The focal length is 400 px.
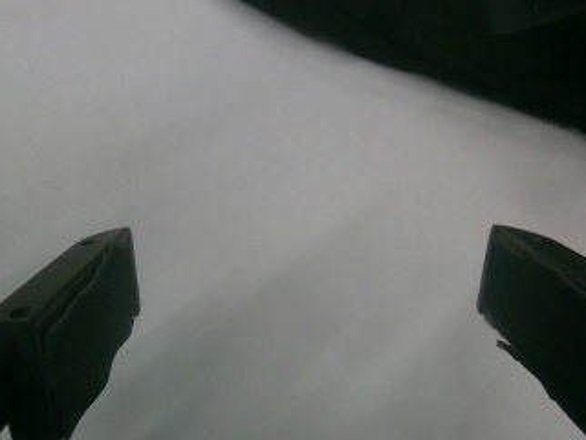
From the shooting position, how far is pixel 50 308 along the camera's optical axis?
0.06 metres

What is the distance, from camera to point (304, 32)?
0.693 feet

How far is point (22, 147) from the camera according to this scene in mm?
149

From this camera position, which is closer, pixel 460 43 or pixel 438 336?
pixel 438 336

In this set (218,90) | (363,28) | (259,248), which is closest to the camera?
(259,248)

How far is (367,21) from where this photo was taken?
214mm

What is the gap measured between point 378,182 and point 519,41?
112mm

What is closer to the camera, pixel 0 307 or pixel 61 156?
pixel 0 307

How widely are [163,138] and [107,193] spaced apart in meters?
0.03

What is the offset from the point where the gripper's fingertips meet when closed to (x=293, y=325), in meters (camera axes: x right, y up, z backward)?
(-0.003, -0.028, -0.022)

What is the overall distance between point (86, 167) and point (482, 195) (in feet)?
0.54

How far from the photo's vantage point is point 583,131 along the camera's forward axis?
21.2cm

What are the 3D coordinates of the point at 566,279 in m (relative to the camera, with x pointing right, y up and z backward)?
(0.049, -0.011, -0.073)

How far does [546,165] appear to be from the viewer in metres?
0.20

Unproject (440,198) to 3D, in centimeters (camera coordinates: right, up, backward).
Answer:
(6.3, 0.9, -17.4)

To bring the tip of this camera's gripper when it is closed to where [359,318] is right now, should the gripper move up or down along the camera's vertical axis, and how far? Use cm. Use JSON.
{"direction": "down", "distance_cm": 2.7}

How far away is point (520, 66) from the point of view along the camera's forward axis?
0.21 metres

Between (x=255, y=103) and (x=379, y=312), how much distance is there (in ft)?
0.35

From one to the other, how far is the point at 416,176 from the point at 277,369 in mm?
102

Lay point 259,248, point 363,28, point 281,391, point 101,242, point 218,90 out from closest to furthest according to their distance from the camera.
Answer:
point 101,242 < point 281,391 < point 259,248 < point 218,90 < point 363,28

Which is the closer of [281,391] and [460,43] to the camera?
[281,391]

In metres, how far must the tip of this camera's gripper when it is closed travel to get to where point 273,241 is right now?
0.04

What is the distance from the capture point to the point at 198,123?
170 mm

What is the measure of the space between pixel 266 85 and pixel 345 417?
143mm

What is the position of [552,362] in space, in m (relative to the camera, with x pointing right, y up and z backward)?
(0.048, -0.026, -0.076)

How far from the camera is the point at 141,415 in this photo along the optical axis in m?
0.11

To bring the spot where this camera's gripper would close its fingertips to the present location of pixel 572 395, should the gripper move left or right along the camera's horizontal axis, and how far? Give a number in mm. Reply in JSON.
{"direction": "right", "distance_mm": 46}
